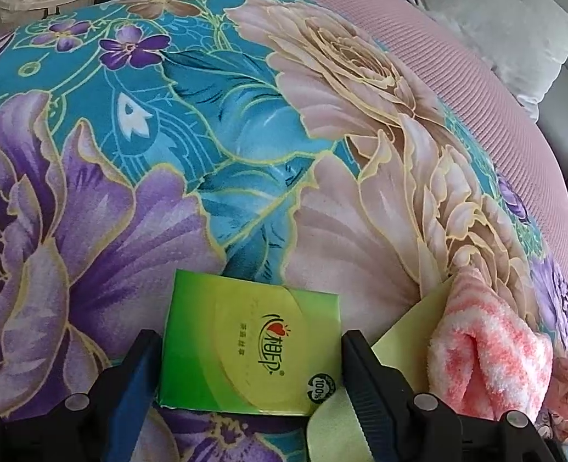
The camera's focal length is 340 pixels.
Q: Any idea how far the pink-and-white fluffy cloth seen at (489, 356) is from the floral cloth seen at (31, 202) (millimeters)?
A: Approximately 216 millimeters.
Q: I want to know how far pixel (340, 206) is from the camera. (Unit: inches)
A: Approximately 6.9 inches.
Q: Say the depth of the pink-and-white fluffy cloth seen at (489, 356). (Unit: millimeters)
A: Approximately 133 millimeters.
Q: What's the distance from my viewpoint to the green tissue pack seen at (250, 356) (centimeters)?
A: Approximately 10.4 centimeters.
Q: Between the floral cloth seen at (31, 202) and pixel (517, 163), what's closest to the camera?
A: The floral cloth seen at (31, 202).
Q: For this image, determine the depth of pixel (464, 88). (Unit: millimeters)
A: Approximately 412 millimeters.
